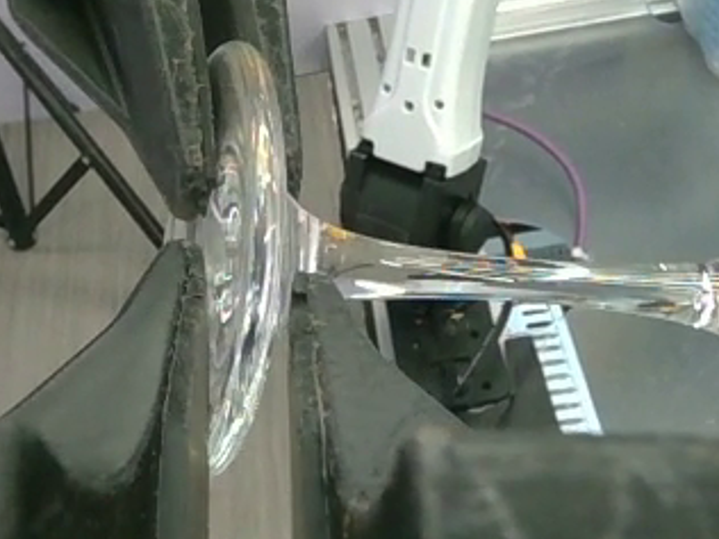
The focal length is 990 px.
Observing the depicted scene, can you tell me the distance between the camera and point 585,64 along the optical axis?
85.1cm

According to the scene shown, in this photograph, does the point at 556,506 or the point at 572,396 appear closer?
the point at 556,506

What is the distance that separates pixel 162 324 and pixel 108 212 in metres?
0.716

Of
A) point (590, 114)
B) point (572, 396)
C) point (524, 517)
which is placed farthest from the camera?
point (590, 114)

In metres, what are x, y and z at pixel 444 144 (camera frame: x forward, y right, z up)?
(0.580, 0.049, 0.074)

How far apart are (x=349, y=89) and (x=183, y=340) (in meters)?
0.771

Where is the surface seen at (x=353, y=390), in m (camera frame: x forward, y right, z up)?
(0.092, -0.001, -0.011)

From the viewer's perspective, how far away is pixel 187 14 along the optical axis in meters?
0.154

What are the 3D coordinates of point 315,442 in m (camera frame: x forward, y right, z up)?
(0.081, -0.004, -0.014)

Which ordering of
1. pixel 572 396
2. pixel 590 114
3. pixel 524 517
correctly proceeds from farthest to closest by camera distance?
pixel 590 114, pixel 572 396, pixel 524 517

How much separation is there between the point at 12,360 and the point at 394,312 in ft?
0.932

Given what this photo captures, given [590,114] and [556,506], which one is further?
[590,114]

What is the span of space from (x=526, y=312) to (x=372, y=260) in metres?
0.550

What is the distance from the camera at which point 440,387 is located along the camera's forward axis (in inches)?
26.32

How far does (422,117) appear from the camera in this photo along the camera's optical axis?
57.8 centimetres

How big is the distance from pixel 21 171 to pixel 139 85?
0.713 metres

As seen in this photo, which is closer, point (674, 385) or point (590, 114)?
point (674, 385)

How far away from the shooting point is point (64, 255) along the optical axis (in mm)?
775

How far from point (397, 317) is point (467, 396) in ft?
0.266

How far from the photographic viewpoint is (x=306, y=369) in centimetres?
10.0

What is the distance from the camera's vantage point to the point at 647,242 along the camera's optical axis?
2.404 feet

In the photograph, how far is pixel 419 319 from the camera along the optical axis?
69.7 centimetres

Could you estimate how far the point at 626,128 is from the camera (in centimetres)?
80.0
